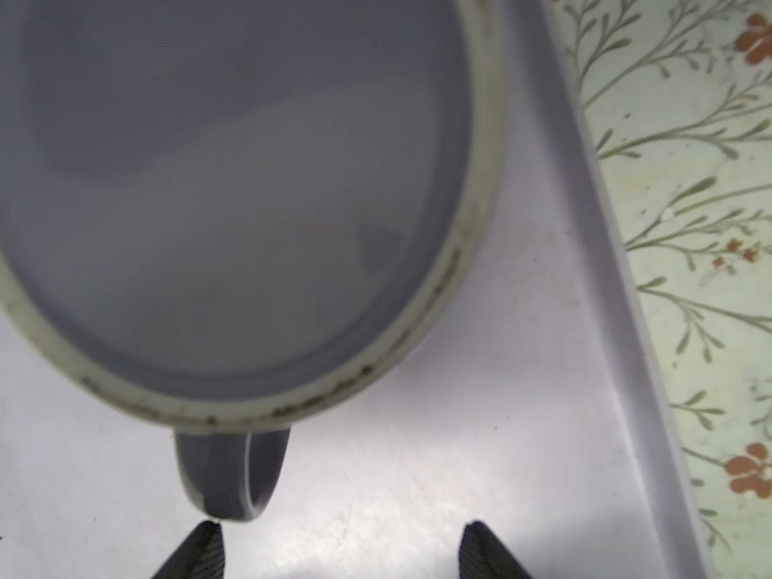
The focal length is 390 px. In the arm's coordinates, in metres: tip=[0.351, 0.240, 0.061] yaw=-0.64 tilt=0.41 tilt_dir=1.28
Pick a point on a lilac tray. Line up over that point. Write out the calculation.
Lilac tray: pixel (407, 523)
Where the gripper would land: (358, 458)
Gap right in the image ~ 0.018 m
Gap up in the image ~ -0.023 m
Image right, in the arm's axes = (cos(yaw), sin(yaw)) = (cos(-0.64), sin(-0.64)) = (0.802, -0.597)
Image up, in the arm's axes = (-sin(yaw), cos(yaw)) = (0.597, 0.802)
Move = gap right * image right + gap up * image up = 0.018 * (0.802, -0.597) + (-0.023) * (0.597, 0.802) = (0.001, -0.029) m
New position = tip + move = (0.351, 0.240) + (0.001, -0.029) = (0.352, 0.211) m
Length of the move = sqrt(0.001**2 + (-0.029)**2) = 0.029 m
Already lined up (within 0.02 m)? 0.029 >= 0.02, so no
